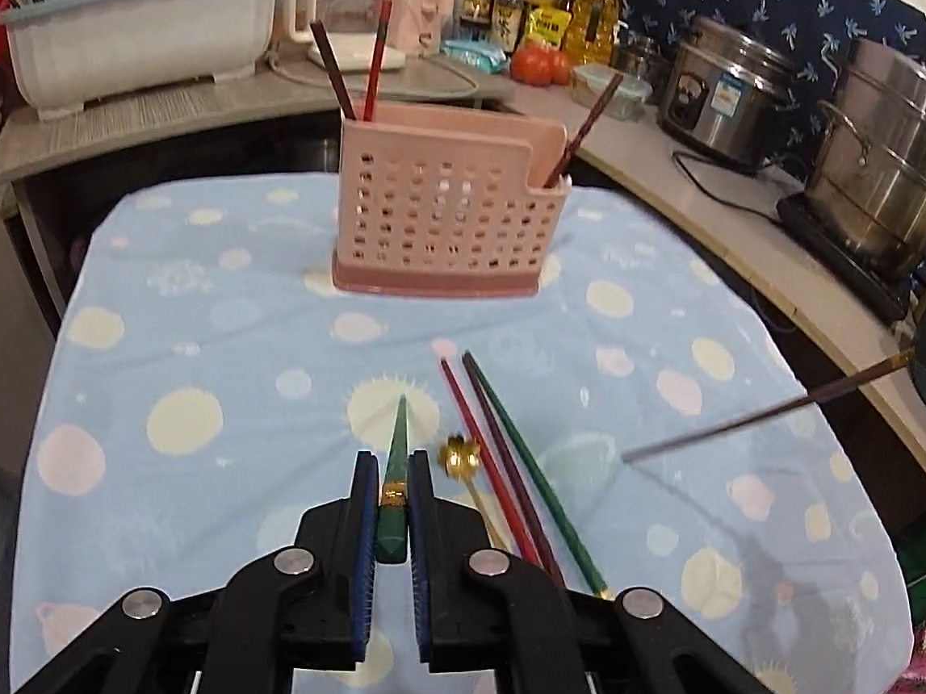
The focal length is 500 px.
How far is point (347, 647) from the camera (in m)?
0.060
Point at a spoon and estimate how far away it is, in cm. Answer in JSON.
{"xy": [460, 458], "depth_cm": 29.6}
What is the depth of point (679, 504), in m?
0.287
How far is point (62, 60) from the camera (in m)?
0.461
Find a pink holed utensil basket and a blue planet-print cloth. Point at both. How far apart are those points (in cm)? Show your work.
Pink holed utensil basket: pixel (446, 206), depth ≈ 36.3 cm
Blue planet-print cloth: pixel (218, 389), depth ≈ 32.1 cm
Gap in the image plane ≈ 20.7 cm
Depth gap = 36.3 - 32.1 = 4.2 cm
Distance = sqrt(gap in the image plane^2 + depth gap^2) = sqrt(20.7^2 + 4.2^2) = 21.1 cm
